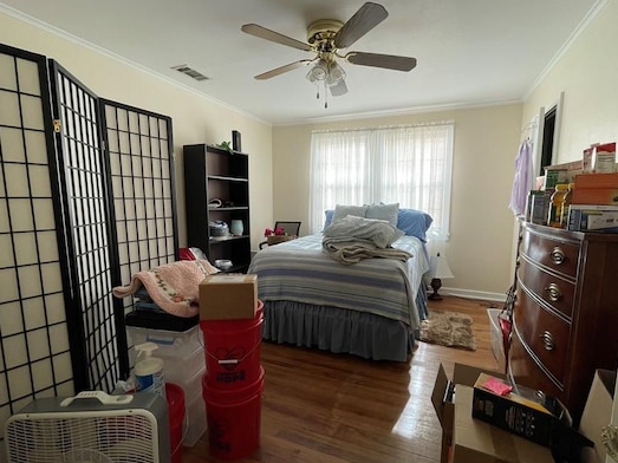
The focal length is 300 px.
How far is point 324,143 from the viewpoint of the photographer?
14.6 feet

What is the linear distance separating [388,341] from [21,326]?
2.06 m

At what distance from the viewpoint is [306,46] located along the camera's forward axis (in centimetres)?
193

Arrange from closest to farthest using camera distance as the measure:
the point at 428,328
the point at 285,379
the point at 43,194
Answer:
the point at 43,194, the point at 285,379, the point at 428,328

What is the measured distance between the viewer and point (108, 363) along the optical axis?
1.80 m

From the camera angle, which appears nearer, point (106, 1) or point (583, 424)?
point (583, 424)

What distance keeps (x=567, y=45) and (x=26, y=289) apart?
3.51m

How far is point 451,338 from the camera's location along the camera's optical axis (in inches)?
107

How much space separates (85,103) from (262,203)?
10.0ft

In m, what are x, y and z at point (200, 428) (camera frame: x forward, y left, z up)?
(1.63, 0.58, -1.06)

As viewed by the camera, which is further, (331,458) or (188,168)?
(188,168)

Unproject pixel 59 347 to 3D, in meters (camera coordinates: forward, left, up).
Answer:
(1.34, 1.09, -0.51)

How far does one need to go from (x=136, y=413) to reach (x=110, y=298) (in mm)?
1018

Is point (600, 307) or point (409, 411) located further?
point (409, 411)

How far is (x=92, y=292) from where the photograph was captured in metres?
1.59

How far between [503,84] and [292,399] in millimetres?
3471

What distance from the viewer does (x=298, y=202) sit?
4.75 metres

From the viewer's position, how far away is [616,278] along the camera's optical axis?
1003 millimetres

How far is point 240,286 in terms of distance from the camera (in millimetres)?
1359

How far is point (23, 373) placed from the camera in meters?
1.23

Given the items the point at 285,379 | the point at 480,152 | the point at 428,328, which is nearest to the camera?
the point at 285,379

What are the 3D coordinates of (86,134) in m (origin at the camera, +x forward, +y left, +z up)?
(1.65, 1.18, 0.52)

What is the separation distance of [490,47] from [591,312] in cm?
215
